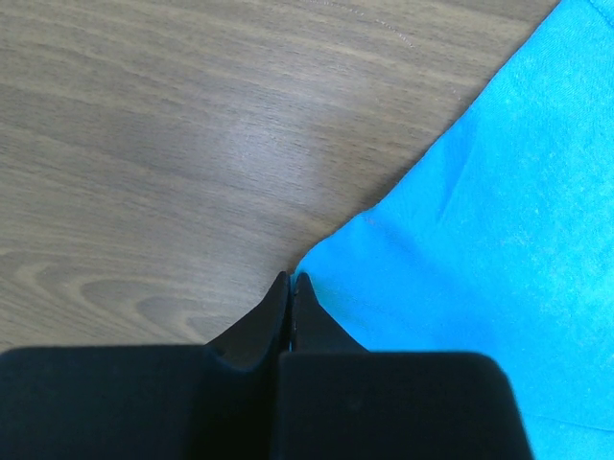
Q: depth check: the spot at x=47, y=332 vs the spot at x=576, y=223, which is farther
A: The spot at x=47, y=332 is further.
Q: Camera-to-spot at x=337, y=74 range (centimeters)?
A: Approximately 13.7 cm.
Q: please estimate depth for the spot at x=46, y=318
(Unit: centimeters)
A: Its depth is about 16.8 cm.
